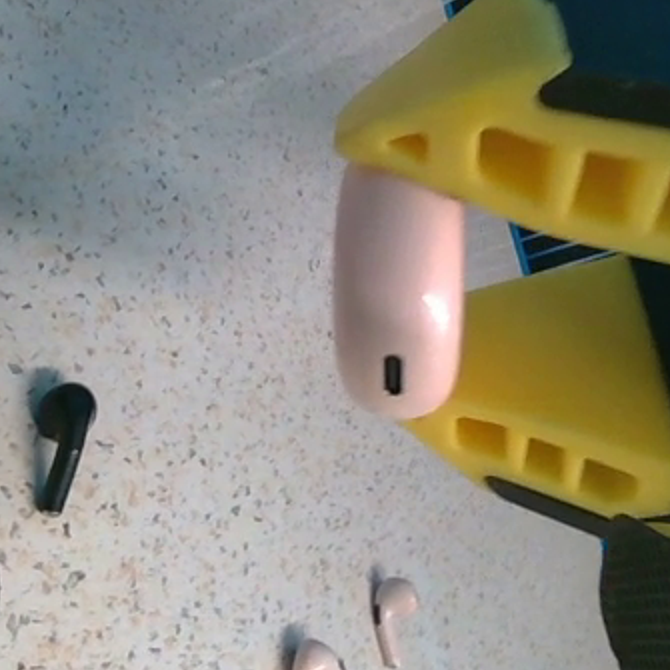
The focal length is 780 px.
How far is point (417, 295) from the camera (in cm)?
11.4
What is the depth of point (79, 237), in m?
0.230
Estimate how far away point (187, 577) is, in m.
0.225
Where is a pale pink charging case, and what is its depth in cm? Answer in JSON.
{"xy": [401, 233], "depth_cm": 11.3}
